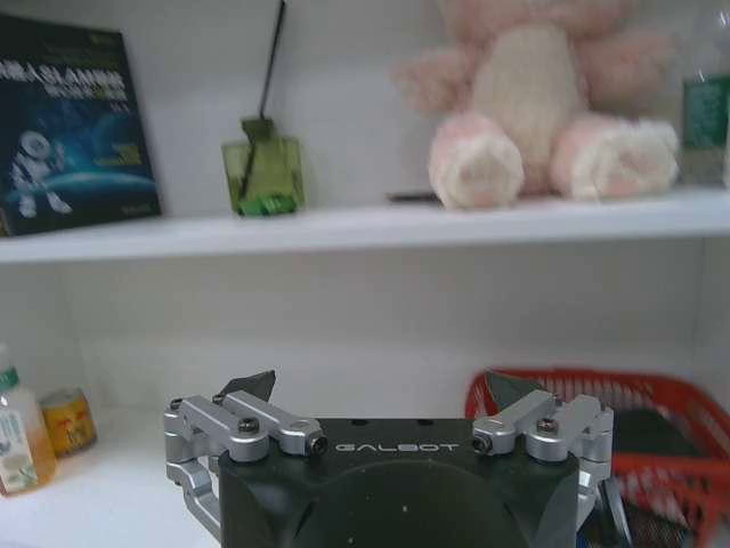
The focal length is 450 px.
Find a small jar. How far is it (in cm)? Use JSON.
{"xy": [67, 421], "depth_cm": 66.1}
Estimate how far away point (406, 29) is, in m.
0.517
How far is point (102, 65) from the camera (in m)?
0.596
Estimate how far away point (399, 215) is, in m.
0.389
